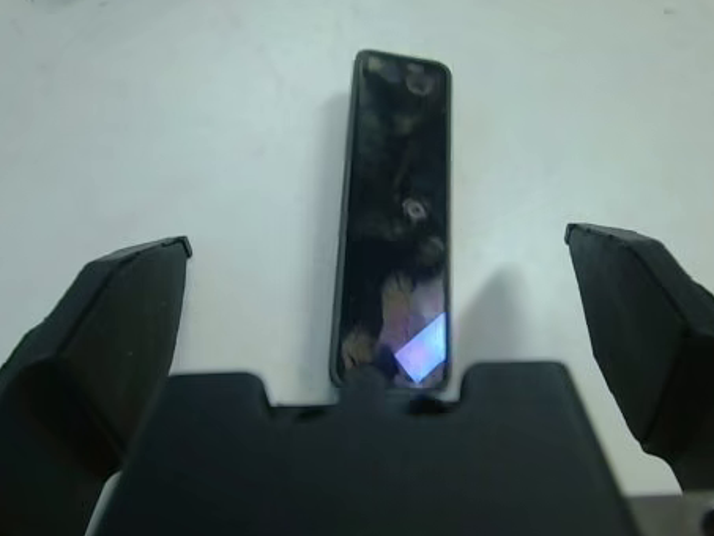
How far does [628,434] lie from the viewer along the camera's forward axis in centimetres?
12.3

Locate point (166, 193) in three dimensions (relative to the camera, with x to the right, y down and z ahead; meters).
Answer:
(-0.050, -0.020, 0.124)

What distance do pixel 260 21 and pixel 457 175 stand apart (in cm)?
7.6

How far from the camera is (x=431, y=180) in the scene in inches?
4.62

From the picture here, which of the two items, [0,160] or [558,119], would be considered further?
[558,119]

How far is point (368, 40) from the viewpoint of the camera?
14.6cm

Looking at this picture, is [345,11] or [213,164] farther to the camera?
[345,11]

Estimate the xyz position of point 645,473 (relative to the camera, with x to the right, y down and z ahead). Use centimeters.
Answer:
(7.6, 5.4, 12.1)

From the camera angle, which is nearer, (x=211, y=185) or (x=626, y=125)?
(x=211, y=185)

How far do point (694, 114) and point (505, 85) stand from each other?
0.231 ft

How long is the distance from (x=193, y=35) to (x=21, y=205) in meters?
0.07

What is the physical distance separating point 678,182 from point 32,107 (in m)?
0.19

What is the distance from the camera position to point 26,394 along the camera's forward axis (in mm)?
71

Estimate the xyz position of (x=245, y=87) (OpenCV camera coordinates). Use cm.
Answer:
(-3.2, -5.2, 13.5)

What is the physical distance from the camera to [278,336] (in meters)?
0.12

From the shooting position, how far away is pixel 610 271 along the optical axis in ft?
0.31

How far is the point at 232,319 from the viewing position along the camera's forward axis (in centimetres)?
11.7

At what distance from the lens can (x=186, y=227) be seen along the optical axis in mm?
122

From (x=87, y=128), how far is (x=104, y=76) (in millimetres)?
17

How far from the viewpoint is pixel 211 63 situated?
13.6 centimetres
